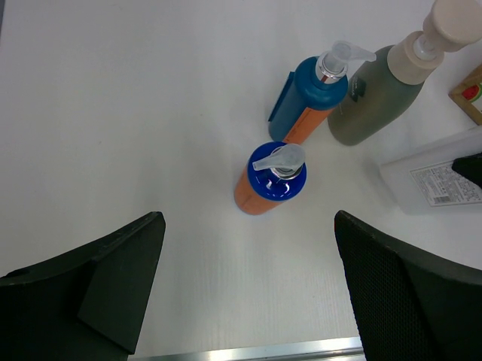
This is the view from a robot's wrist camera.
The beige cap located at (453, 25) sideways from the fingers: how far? right 16.3 centimeters
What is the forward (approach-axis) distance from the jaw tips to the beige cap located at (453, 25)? ~16.4 centimeters
